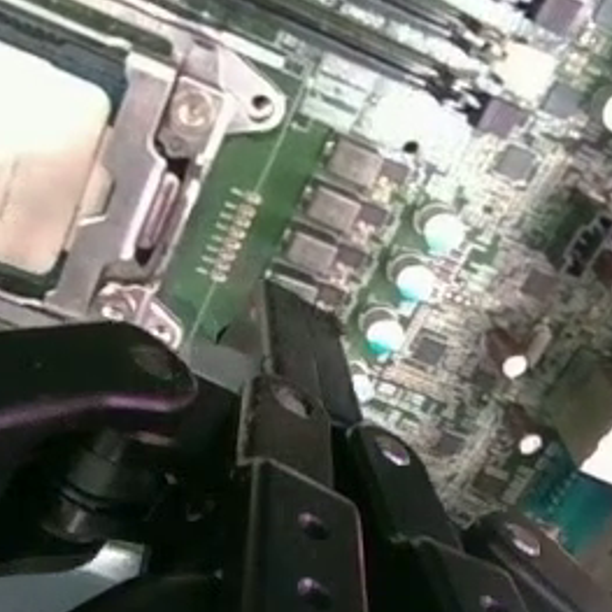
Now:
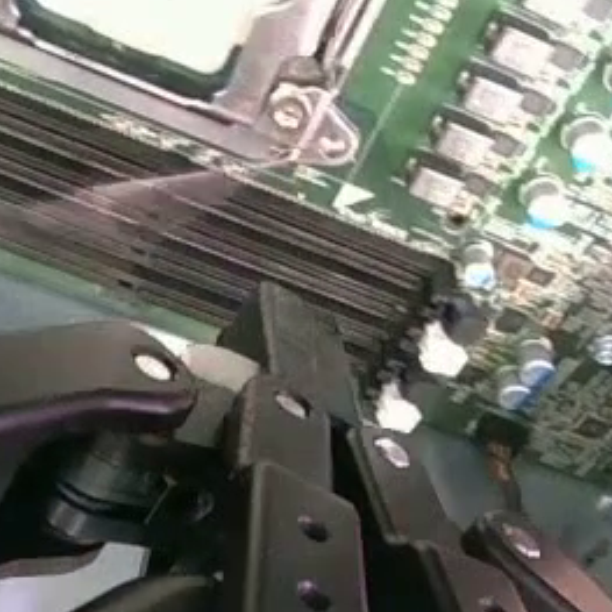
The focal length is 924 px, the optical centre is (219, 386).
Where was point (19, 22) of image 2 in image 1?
out of view
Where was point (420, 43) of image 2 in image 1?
[226, 247]
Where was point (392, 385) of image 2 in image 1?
hidden
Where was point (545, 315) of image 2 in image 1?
hidden
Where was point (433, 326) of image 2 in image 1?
hidden
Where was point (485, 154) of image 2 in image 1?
hidden
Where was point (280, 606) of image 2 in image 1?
on the gripper
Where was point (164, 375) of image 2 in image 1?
on the gripper
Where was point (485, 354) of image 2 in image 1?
hidden
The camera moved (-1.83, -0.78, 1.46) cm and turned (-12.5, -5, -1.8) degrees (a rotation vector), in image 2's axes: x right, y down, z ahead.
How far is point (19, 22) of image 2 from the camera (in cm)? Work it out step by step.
Same point in image 1: out of view, so can't triangulate
Depth by eye ~ 17.7 cm
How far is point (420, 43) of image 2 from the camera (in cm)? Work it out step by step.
Same point in image 1: (226, 247)
Lens distortion: small
Without the rotation = (226, 247) rotated by (12.5, 5, 1.8) degrees = (318, 31)
Disparity in x = 318 - 420 = -102 px
Pixels from centre = 318 - 219 = 99 px
Depth = (focal length * move right - pixels from centre * move ahead) / disparity = (924 * (-1.83) - 99 * 1.46) / (-102) = (-1690.92 - 144.54) / (-102) = -1835.46 / (-102) = 18.0 cm
